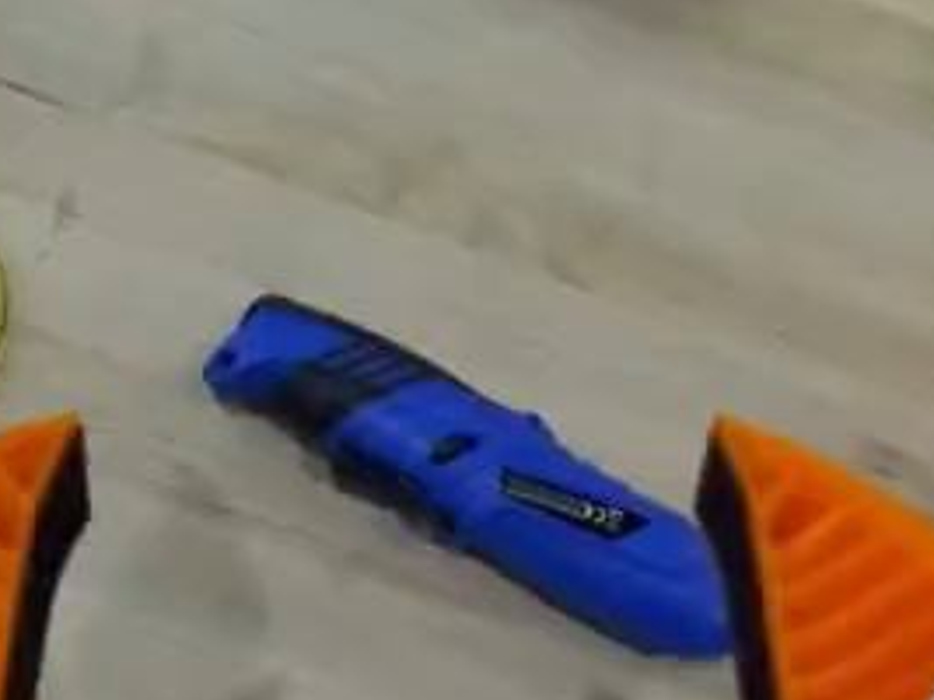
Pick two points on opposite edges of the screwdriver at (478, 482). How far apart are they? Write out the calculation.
Actual size ≈ 5.2 cm
Edge pixels: (445, 541), (520, 410)
Size in pixels = √((520 − 445)² + (541 − 410)²) = 151 px
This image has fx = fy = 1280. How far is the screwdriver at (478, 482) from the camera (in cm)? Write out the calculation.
Distance = focal length × actual size ÷ size in pixels = 1280 × 5.2 ÷ 151 = 44.1 cm
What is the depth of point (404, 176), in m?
0.513
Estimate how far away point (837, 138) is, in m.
0.540
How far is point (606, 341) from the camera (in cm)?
49.6
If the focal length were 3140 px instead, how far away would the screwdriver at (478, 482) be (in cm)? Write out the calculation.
Distance = focal length × actual size ÷ size in pixels = 3140 × 5.2 ÷ 151 = 108.1 cm
